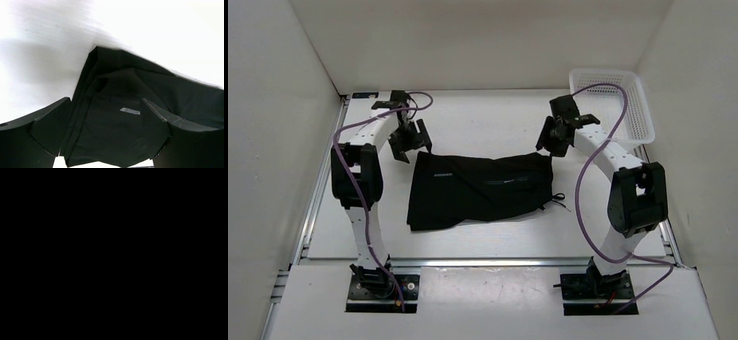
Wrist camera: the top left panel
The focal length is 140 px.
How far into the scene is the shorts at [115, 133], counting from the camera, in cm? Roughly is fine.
The shorts at [115, 133] sits about 26 cm away.
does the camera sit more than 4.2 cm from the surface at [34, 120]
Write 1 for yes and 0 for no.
1
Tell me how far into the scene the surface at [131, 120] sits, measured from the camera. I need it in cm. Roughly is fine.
Looks like 24 cm.
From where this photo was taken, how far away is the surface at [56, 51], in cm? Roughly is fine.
The depth is 16 cm.
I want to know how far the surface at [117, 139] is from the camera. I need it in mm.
The depth is 273 mm.
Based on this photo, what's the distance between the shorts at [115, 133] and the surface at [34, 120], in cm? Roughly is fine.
My estimate is 20 cm.
